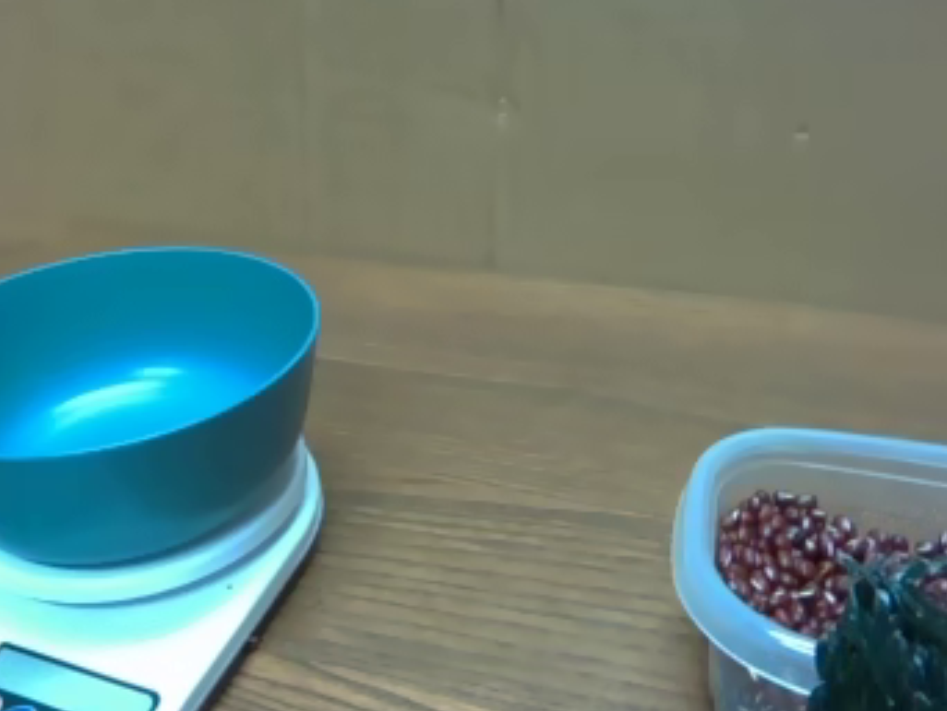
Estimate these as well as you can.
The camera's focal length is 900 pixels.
To aim directly at the white square scale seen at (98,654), the end effector must shift, in its own camera frame, down.
Measured left/right from the fingertips, the bowl seen at (87,396) sits 14.9 cm to the left.
In this image, the white square scale sits on the gripper's left.
